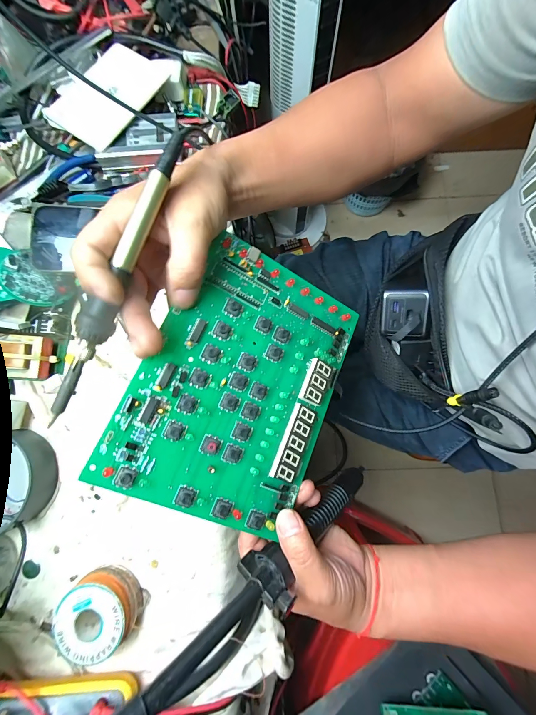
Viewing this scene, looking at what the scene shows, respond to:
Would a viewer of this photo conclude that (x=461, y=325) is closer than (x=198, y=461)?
No

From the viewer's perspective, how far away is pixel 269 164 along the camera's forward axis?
25.3 cm

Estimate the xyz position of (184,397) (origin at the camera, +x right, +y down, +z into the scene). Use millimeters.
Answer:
(-64, 30, 221)

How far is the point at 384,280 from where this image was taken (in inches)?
16.13

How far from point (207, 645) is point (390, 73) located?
0.485m

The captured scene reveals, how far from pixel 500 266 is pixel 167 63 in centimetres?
49.0

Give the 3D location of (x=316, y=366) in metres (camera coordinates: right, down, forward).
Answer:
(0.044, 0.008, 0.259)

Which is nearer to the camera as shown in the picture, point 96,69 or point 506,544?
point 506,544

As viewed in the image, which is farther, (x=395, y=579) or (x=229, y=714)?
(x=229, y=714)

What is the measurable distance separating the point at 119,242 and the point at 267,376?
0.478 feet

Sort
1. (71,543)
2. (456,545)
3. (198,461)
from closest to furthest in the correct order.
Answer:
(198,461) < (456,545) < (71,543)

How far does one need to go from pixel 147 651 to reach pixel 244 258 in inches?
15.62

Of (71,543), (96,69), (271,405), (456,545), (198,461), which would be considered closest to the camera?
(198,461)

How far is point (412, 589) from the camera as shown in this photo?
24.8 cm

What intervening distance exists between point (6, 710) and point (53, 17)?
731 millimetres

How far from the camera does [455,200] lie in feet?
3.690

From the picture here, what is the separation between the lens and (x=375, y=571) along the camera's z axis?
259 mm

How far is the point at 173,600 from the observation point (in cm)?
29.7

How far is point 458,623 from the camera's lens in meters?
0.236

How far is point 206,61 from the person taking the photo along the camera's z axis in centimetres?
39.9

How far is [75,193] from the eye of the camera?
36.8cm

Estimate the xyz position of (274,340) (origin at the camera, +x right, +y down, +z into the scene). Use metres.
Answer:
(0.006, -0.015, 0.255)

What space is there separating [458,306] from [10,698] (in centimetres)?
55.7
